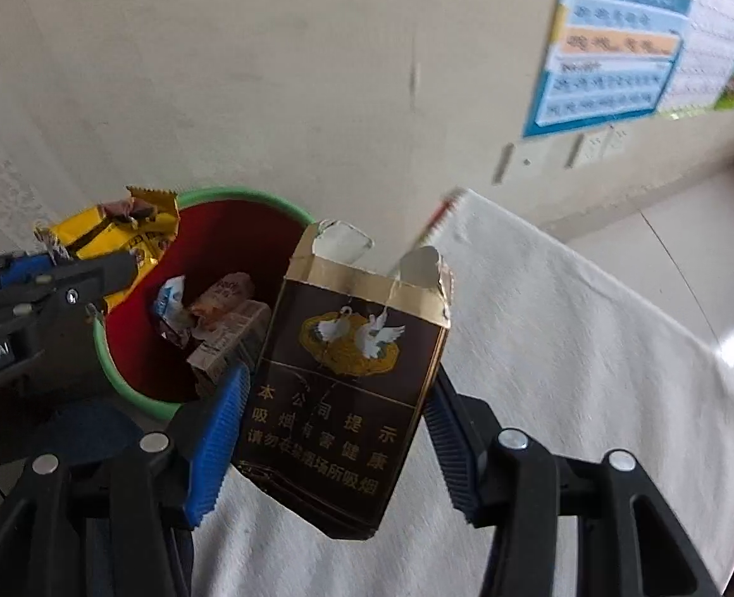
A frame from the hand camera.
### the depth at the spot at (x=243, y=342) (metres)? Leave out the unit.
0.410

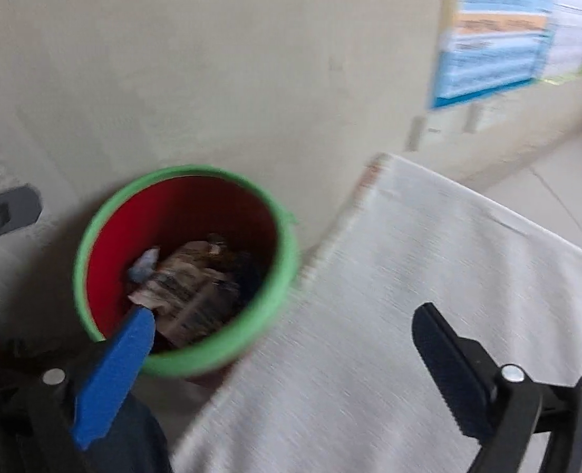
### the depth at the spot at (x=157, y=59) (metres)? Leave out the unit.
0.281

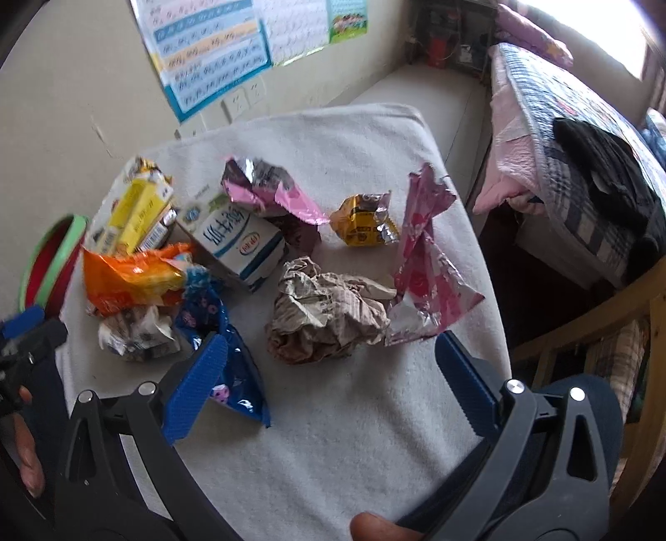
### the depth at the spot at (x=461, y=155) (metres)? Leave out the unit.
0.940

